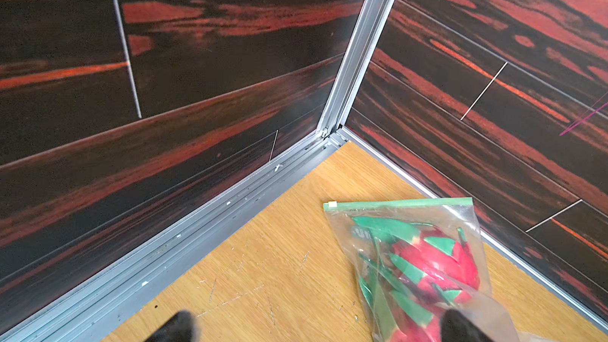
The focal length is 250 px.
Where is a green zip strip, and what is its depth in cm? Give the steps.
Pixel: (339, 206)
Endpoints: (323, 207), (471, 201)
Size in pixels = sqrt((471 - 323)^2 + (207 - 201)^2) = 148 px
True size ≈ 24.6 cm
Depth = focal length * true size / size in pixels = 250 * 24.6 / 148 = 41.6 cm
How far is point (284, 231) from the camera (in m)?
0.40
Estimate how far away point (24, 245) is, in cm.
22.9
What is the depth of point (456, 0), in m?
0.39
